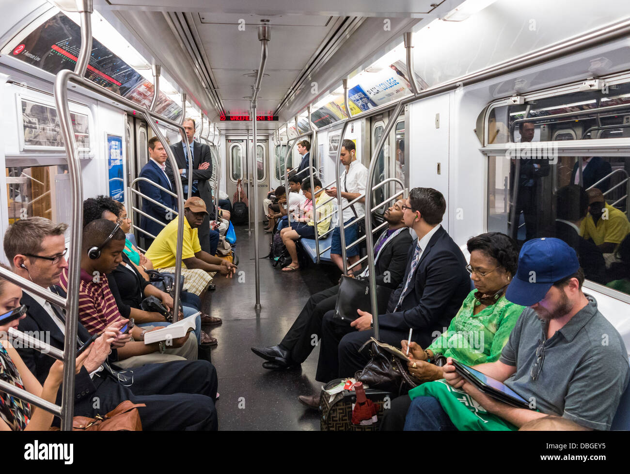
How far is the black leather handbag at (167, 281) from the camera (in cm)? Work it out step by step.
Opposite edges: (145, 271), (184, 277)
Physical size ≈ 31.3 cm
Size in pixels = √((184 − 145)² + (277 − 271)²) = 39 px
Focal length ≈ 510 px
Distance = focal length × physical size ÷ size in pixels = 510 × 31.3 ÷ 39 = 409.3 cm
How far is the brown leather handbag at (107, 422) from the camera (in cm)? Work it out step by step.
Opposite edges: (73, 417), (140, 417)
Physical size ≈ 25.2 cm
Size in pixels = 140 − 73 = 67 px
Distance = focal length × physical size ÷ size in pixels = 510 × 25.2 ÷ 67 = 191.8 cm
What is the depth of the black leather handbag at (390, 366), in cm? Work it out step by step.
Opposite edges: (360, 348), (417, 385)
Physical size ≈ 32.9 cm
Size in pixels = √((417 − 360)² + (385 − 348)²) = 68 px
Distance = focal length × physical size ÷ size in pixels = 510 × 32.9 ÷ 68 = 246.8 cm
